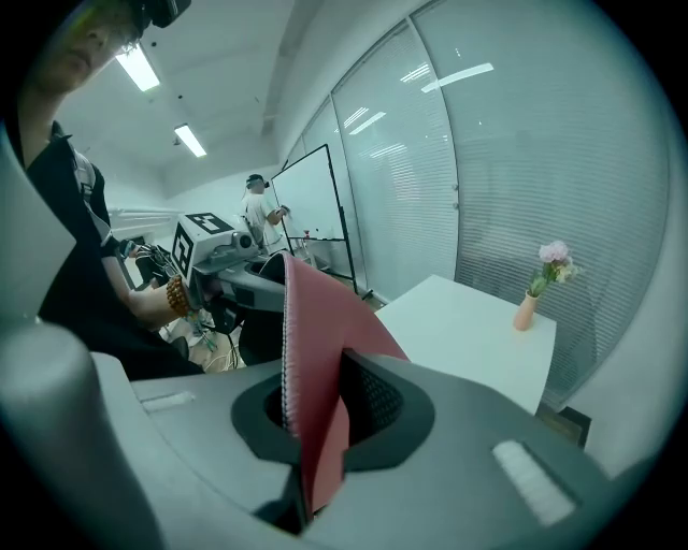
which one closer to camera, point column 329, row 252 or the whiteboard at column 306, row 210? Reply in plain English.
In this photo, of point column 329, row 252 and the whiteboard at column 306, row 210, the one closer to the camera is the whiteboard at column 306, row 210.

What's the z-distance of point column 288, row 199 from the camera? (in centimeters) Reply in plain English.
Point column 288, row 199 has a depth from the camera of 188.4 cm.

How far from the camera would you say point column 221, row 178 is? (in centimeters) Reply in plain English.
The camera sees point column 221, row 178 at a depth of 296.5 cm.

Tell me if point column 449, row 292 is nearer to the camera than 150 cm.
yes

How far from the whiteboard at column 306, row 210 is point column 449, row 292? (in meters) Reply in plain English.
From point column 449, row 292 to the whiteboard at column 306, row 210 it is 1.594 m.

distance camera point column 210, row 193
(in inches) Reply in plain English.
The distance between the lens and point column 210, row 193 is 115.8 in.

